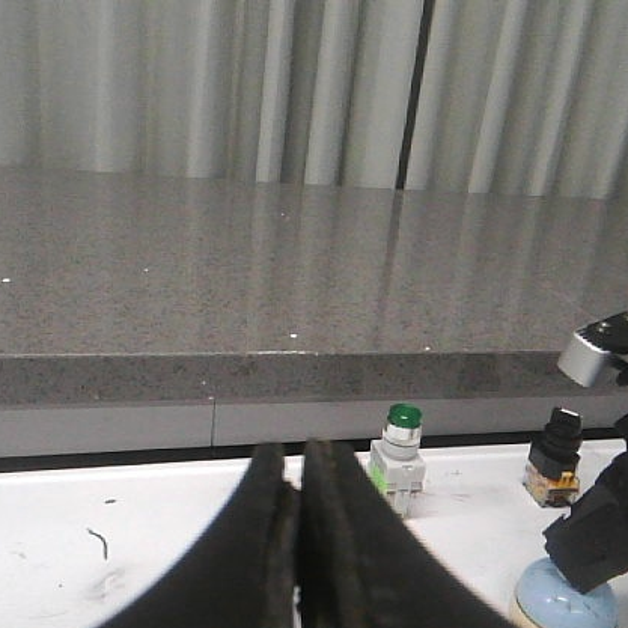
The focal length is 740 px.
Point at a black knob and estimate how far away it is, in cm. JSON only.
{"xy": [559, 457], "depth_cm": 56.4}
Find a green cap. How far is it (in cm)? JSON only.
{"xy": [405, 414], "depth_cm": 52.4}
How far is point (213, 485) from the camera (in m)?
0.565
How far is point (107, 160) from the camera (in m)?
1.096
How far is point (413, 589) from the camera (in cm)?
7.7
